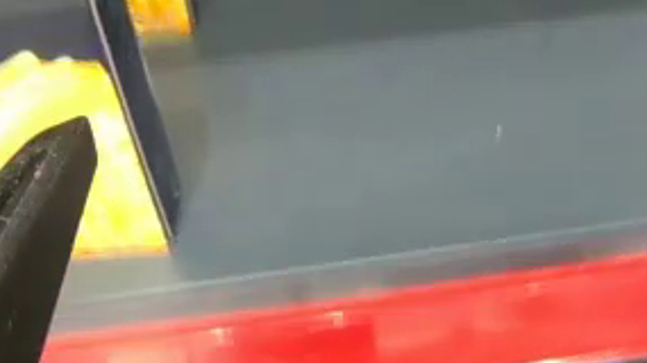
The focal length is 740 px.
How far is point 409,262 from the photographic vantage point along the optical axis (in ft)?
0.811

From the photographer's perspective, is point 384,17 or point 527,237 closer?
point 527,237

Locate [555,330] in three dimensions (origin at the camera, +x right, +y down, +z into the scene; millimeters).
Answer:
(80, 51, 255)

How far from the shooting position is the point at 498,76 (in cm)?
30.7

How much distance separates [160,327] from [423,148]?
0.116 metres

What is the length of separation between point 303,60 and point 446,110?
6.6cm

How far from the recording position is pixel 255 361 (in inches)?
9.97

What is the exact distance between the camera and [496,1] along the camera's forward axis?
13.45 inches

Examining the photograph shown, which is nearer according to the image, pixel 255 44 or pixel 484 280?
pixel 484 280

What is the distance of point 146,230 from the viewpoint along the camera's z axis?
0.827 feet

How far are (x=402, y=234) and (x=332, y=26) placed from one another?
12.0 cm

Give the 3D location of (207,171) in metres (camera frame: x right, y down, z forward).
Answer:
(-0.043, -0.004, 0.279)

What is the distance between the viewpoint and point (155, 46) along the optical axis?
330mm

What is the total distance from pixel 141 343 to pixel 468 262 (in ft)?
0.370

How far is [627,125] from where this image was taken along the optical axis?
28.5cm

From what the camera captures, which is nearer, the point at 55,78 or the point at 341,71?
the point at 55,78

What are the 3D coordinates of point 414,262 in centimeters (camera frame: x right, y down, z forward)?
(3.0, 2.7, 24.7)

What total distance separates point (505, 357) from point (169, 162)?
13.6 centimetres

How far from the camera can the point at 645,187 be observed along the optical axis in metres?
0.264

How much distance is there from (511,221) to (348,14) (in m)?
0.133

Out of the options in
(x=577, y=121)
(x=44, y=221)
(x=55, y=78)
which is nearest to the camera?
(x=44, y=221)

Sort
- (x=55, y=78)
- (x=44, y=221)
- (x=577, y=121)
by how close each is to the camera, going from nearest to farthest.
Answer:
(x=44, y=221)
(x=55, y=78)
(x=577, y=121)

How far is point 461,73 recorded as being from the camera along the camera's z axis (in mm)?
309
